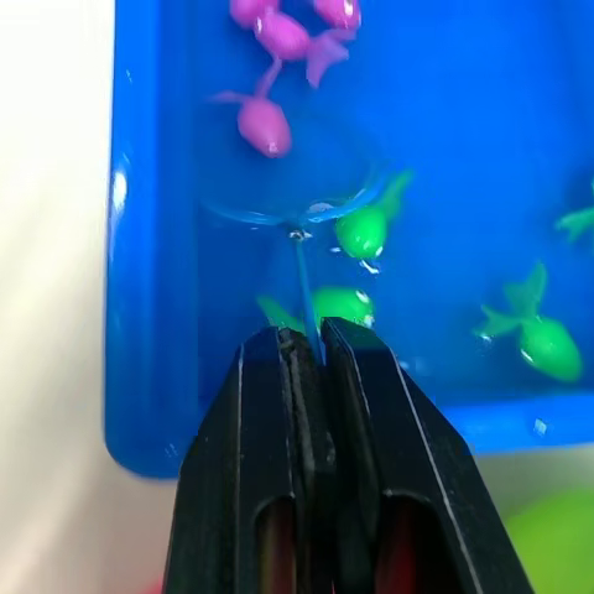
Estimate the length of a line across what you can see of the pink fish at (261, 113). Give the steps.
True span ~ 1.7 cm
Edge pixels: (241, 134), (273, 102)
Apparent span = sqrt((273 - 241)**2 + (134 - 102)**2) = 45 px
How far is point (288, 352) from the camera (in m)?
0.08
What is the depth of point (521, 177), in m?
0.18
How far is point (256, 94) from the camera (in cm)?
18.0
